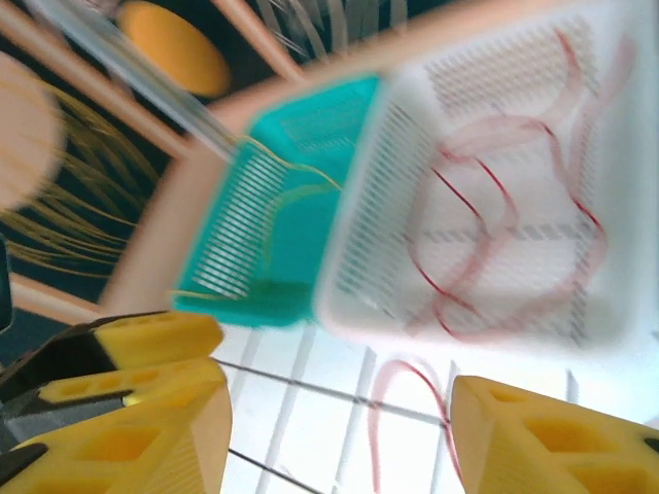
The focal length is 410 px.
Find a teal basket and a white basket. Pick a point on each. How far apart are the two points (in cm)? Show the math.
Teal basket: at (252, 267), depth ≈ 64.4 cm
White basket: at (374, 295), depth ≈ 44.0 cm
Offset in the image plane ≈ 17.1 cm
Depth offset = 64.4 - 44.0 = 20.4 cm
Distance = √(offset in the image plane² + depth offset²) = √(17.1² + 20.4²) = 26.6 cm
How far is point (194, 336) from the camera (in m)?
0.215
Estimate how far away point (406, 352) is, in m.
0.432
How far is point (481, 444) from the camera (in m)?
0.075
